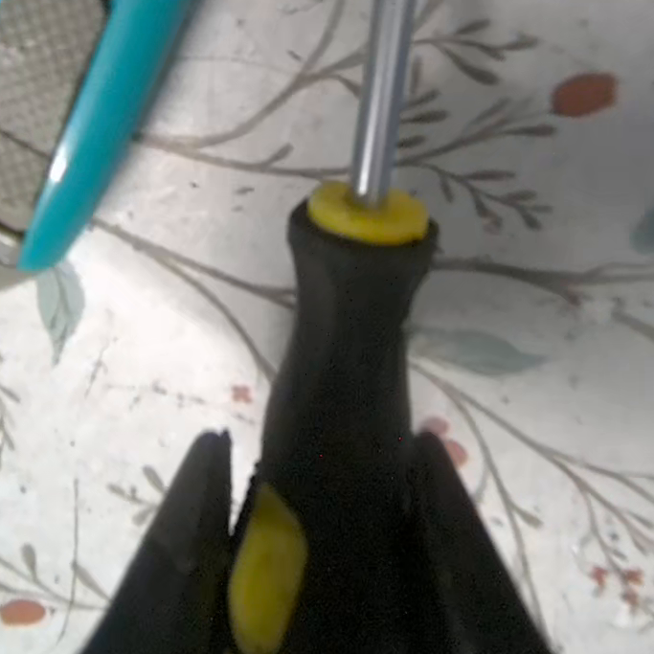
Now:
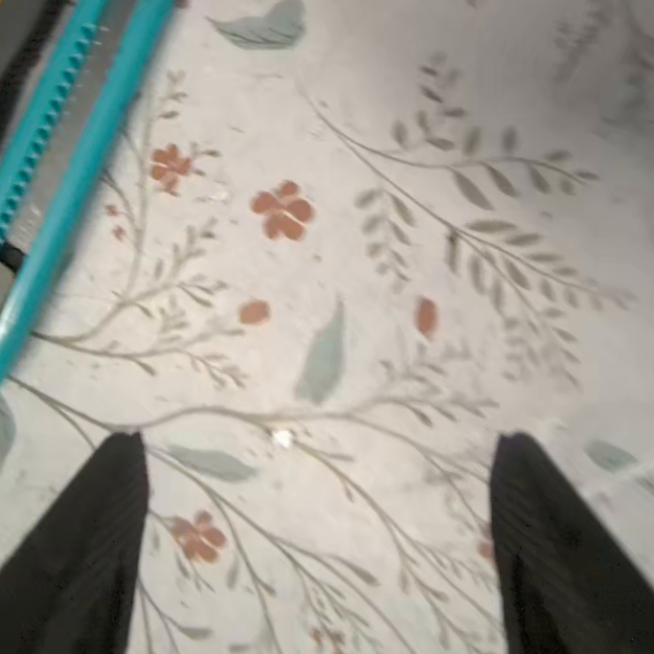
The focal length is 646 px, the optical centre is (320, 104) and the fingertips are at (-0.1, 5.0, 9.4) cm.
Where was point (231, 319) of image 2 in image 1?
[534, 107]
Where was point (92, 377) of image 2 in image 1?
[237, 210]
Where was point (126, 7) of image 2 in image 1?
out of view
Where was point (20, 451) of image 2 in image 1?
[94, 331]
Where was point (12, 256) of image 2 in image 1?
out of view
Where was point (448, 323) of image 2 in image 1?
out of view
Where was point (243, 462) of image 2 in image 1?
[517, 348]
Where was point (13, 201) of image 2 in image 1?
out of view
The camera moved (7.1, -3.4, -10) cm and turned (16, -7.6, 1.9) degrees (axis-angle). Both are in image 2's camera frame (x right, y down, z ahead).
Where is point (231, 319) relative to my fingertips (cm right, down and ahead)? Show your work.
Same point in image 1: (534, 107)
Lens distortion: small
Without the rotation = (534, 107) rotated by (-16, 7.6, -1.9) degrees = (649, 289)
Disparity in x = 649 - 231 = 418 px
Pixels from centre = 649 - 320 = 329 px
Depth = (focal length * move right - pixels from centre * move ahead) / disparity = (646 * 7.1 - 329 * (-10)) / 418 = (4586.6 - (-3290)) / 418 = 7876.6 / 418 = 18.8 cm
Right of the camera ~ -2.6 cm
Down from the camera ~ 5.9 cm
Offset = (right, down, depth) - fingertips = (-2.6, 5.9, 18.8) - (-0.1, 5.0, 9.4) = (-2.5, 0.9, 9.4) cm
If I closed now, would that point be between the fingertips? no
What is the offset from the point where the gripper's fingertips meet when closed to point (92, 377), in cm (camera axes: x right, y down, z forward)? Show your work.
Same point in image 1: (237, 210)
Lens distortion: small
Without the rotation = (237, 210) rotated by (-16, 7.6, -1.9) degrees = (327, 410)
Disparity in x = 327 - 92 = 235 px
Pixels from centre = 327 - 320 = 7 px
Depth = (focal length * move right - pixels from centre * move ahead) / disparity = (646 * 7.1 - 7 * (-10)) / 235 = (4586.6 - (-70)) / 235 = 4656.6 / 235 = 19.8 cm
Right of the camera ~ -7.0 cm
Down from the camera ~ 7.9 cm
Offset = (right, down, depth) - fingertips = (-7.0, 7.9, 19.8) - (-0.1, 5.0, 9.4) = (-6.9, 2.9, 10.4) cm
If I closed now, would that point be between the fingertips? no
